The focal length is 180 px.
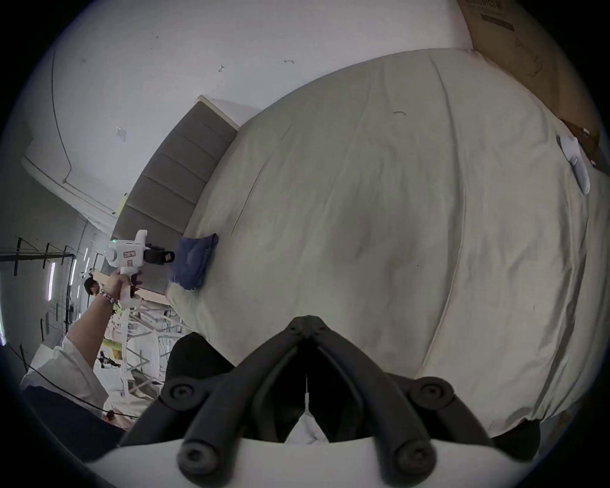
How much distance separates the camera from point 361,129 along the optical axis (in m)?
0.33

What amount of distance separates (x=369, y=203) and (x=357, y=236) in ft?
0.18

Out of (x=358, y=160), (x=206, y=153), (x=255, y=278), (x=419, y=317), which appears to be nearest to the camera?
(x=419, y=317)

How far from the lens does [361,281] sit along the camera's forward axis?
0.23m

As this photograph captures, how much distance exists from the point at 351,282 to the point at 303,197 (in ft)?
0.64

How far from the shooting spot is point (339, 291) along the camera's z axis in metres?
0.24

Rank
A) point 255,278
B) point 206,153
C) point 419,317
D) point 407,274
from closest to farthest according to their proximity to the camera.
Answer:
point 419,317 < point 407,274 < point 255,278 < point 206,153

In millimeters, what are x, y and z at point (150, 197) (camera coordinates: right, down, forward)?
(-735, -223, 633)

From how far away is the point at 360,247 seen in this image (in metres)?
0.24

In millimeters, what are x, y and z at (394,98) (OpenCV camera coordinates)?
(222, -362, 315)

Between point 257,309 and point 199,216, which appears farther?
point 199,216

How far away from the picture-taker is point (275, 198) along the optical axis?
40.0cm

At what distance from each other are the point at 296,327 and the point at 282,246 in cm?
24.3

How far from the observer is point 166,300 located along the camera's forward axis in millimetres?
671

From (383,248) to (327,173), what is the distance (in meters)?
0.19

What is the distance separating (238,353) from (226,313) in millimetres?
97

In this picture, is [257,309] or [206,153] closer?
[257,309]

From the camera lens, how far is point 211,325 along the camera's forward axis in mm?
372

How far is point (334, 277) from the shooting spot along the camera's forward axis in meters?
0.25

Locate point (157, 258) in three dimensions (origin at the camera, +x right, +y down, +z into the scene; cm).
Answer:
(-45.7, 4.5, 43.6)

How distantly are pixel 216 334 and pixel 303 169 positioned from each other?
428mm

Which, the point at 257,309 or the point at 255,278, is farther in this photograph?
the point at 255,278

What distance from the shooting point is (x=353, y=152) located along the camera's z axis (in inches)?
12.56
